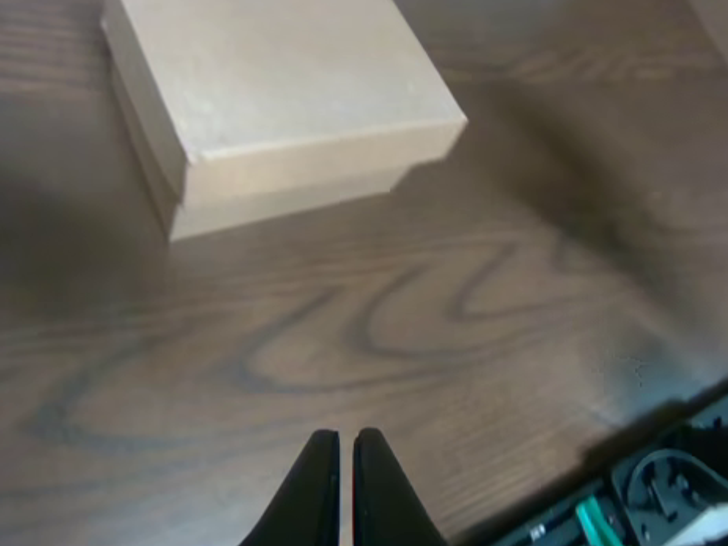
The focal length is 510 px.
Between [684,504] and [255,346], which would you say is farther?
[684,504]

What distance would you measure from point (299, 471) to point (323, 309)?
0.31m

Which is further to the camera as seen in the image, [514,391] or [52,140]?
[514,391]

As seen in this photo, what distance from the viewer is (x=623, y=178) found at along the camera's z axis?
0.61 m

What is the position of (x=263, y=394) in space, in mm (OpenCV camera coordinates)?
(-68, 82, 342)

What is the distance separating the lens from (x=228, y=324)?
0.35 meters

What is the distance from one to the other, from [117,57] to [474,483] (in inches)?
15.08

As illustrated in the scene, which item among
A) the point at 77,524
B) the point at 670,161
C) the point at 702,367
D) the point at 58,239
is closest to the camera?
the point at 77,524

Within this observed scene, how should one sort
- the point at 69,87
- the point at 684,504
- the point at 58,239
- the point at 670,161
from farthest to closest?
the point at 670,161, the point at 684,504, the point at 69,87, the point at 58,239

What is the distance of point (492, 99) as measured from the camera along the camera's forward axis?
0.55 metres

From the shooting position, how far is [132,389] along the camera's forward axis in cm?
30.9

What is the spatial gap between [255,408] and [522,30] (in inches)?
21.43

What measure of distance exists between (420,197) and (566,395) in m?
0.22

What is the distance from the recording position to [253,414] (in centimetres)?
33.4

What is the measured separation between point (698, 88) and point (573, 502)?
0.67m

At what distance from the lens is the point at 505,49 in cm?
59.3

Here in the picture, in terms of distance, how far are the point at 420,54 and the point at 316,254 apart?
163 mm

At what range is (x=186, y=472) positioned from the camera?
0.31 metres

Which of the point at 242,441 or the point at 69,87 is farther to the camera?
the point at 69,87

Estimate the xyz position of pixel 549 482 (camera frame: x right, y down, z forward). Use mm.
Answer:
(150, 170, 417)

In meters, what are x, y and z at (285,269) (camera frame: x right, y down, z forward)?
(-0.059, -0.002, 0.380)

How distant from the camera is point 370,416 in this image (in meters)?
0.37

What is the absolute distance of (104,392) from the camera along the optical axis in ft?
0.99
